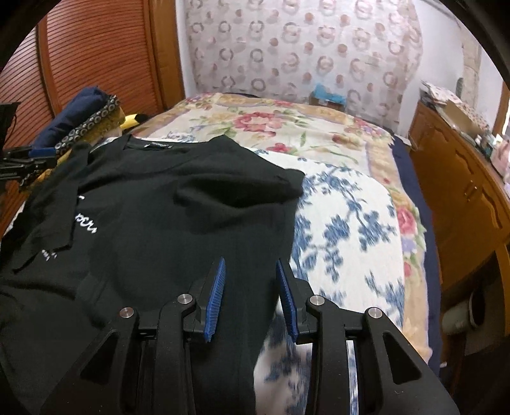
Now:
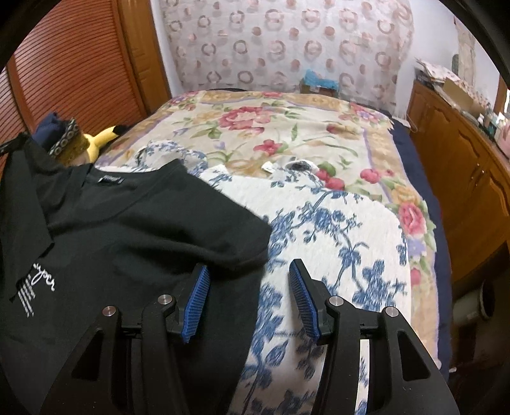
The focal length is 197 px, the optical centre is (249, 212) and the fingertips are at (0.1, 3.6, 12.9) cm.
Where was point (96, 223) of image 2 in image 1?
[145, 175]
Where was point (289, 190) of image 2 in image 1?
[310, 163]
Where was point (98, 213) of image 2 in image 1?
[149, 166]
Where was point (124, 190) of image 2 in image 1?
[175, 152]
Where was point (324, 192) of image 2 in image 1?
[334, 167]
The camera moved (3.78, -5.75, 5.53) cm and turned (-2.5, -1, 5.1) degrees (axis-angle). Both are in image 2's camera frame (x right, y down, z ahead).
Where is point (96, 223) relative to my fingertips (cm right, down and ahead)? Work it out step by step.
In image 1: (145, 175)
Lens distortion: too large to triangulate
Depth ~ 16.4 cm
Right of the camera ~ -16.5 cm
Down from the camera ~ 1.2 cm
Offset = (right, down, depth) - fingertips = (-16.5, 1.2, 16.4) - (0.1, 3.6, 12.9) = (-16.6, -2.4, 3.5) cm
Would the fingertips close on that exact spot? no
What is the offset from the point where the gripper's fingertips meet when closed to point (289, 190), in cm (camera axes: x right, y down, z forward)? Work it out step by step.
In image 1: (310, 163)
Lens distortion: too large to triangulate
Depth ~ 17.3 cm
Right of the camera = (x - centre x) * depth / focal length = (289 - 249) * 17.3 / 197 = 3.5 cm
Down from the camera = (y - centre y) * depth / focal length = (190 - 212) * 17.3 / 197 = -1.9 cm
Offset = (right, down, depth) - fingertips = (3.5, -1.9, 17.3) - (0.1, 3.6, 12.9) = (3.4, -5.5, 4.4) cm
Would the fingertips close on that exact spot? no
